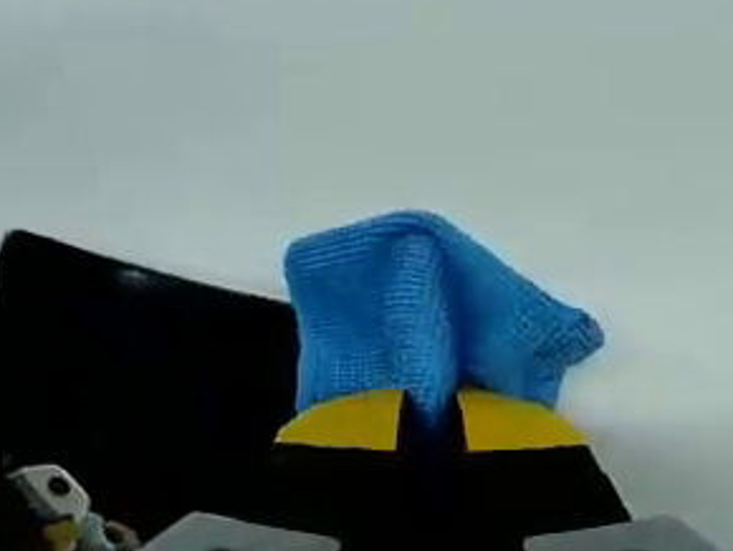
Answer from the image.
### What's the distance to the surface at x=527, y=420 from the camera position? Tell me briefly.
Relative to the camera, the surface at x=527, y=420 sits at a depth of 9.7 centimeters.

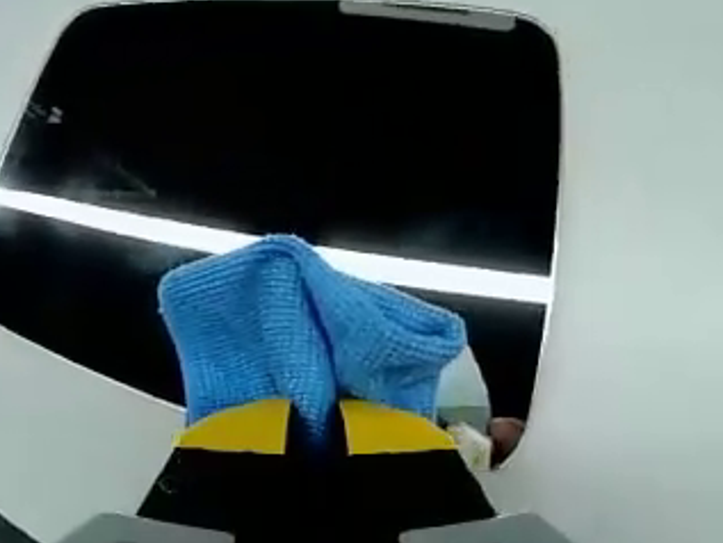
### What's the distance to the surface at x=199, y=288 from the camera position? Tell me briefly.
Relative to the camera, the surface at x=199, y=288 sits at a depth of 11.6 centimeters.

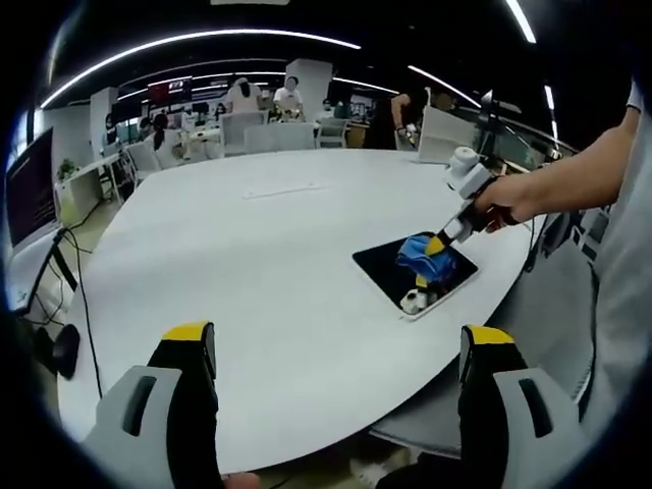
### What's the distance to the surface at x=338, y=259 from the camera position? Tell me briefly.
Relative to the camera, the surface at x=338, y=259 sits at a depth of 39.8 centimeters.

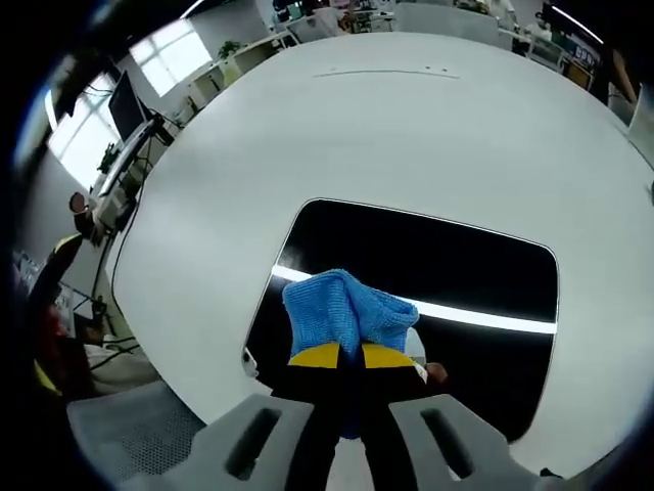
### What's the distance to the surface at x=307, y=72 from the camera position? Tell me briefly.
Relative to the camera, the surface at x=307, y=72 sits at a depth of 36.2 centimeters.

